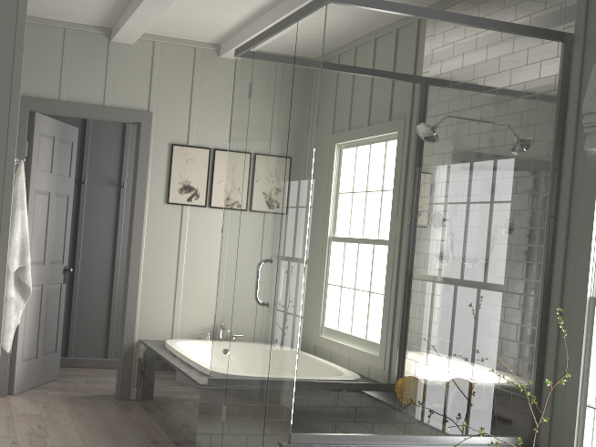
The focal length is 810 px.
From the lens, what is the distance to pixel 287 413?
3448mm

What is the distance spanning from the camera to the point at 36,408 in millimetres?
5394

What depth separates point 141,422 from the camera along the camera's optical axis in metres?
5.31

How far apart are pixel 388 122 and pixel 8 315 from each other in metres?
2.69

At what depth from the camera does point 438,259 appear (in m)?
3.66

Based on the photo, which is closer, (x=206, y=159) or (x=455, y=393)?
(x=455, y=393)

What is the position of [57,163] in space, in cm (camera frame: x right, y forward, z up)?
(-189, 621, 48)

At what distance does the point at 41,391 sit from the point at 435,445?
11.4ft

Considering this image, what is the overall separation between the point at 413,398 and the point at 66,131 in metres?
3.89

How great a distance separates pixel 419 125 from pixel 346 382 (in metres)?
1.16

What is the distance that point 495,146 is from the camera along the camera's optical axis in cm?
376

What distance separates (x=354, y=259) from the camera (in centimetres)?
350

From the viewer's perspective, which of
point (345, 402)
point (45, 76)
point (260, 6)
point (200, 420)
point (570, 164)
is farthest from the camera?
point (45, 76)

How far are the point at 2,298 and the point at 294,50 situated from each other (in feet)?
7.69

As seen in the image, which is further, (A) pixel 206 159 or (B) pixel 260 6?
(A) pixel 206 159

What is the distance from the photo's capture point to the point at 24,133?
5.66m

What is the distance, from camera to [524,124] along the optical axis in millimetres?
3822

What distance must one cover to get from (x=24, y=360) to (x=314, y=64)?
3607 millimetres

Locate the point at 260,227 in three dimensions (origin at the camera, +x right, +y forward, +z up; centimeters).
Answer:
(-19, 395, -2)

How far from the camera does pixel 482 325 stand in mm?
3750

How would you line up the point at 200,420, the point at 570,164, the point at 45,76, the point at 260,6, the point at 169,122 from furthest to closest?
the point at 169,122
the point at 45,76
the point at 260,6
the point at 200,420
the point at 570,164

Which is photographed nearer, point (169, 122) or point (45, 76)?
point (45, 76)

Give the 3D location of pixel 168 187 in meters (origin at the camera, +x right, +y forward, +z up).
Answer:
(-0.99, 6.10, 0.28)
